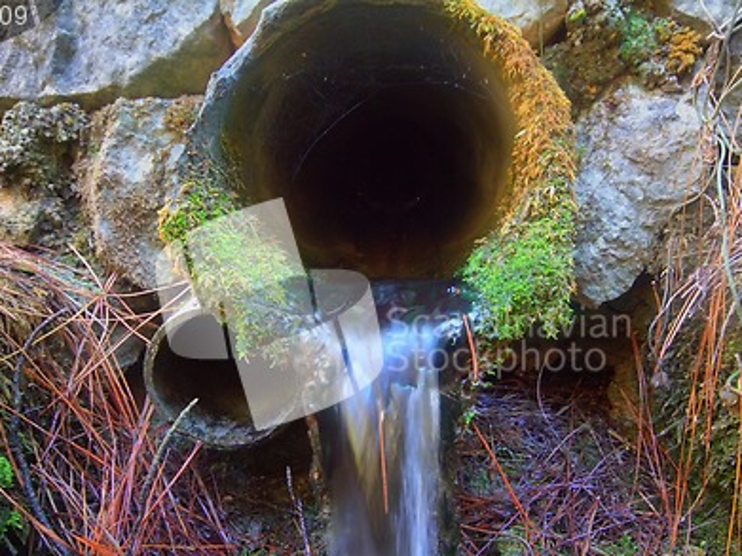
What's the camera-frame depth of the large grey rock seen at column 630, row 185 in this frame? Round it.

37 inches

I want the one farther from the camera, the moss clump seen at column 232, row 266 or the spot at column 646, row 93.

The spot at column 646, row 93

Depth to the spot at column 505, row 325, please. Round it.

30 inches

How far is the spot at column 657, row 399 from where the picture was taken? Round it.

36 inches

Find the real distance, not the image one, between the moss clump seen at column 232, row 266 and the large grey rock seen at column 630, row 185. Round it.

19 inches

